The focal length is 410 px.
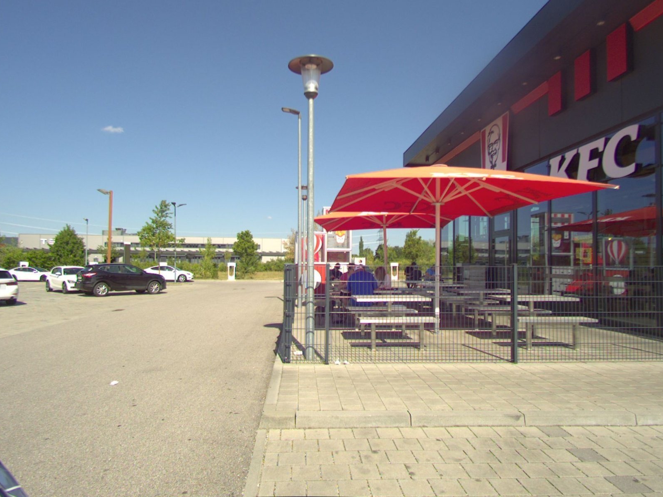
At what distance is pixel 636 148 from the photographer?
8675mm

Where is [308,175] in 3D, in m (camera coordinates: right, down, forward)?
(-0.33, -0.97, 5.62)

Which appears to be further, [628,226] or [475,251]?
[475,251]

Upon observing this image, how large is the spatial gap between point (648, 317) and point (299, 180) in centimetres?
983

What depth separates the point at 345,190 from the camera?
7.42 m

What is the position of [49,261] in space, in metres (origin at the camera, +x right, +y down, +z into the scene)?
(-30.85, 1.40, 43.35)

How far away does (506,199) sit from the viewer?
8.67m

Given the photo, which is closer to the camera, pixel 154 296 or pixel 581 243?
pixel 581 243

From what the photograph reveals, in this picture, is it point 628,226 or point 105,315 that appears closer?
point 105,315

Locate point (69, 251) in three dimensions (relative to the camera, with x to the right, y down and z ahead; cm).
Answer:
(-2948, 29, 4478)

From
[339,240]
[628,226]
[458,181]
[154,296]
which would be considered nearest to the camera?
[458,181]

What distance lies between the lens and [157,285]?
21.3 m

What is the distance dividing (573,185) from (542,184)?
0.49 m

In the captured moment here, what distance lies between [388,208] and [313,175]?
434 cm

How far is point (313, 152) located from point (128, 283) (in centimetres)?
1782

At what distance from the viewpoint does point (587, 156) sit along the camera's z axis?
9.58 metres

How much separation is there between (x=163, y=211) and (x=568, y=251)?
84.2 ft

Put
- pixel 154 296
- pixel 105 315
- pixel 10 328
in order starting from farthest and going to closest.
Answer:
pixel 154 296 → pixel 105 315 → pixel 10 328

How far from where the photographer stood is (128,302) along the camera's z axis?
17130 millimetres

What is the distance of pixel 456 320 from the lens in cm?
952

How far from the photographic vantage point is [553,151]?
36.0ft

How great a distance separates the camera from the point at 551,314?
11064 mm

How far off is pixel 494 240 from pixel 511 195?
6230 mm
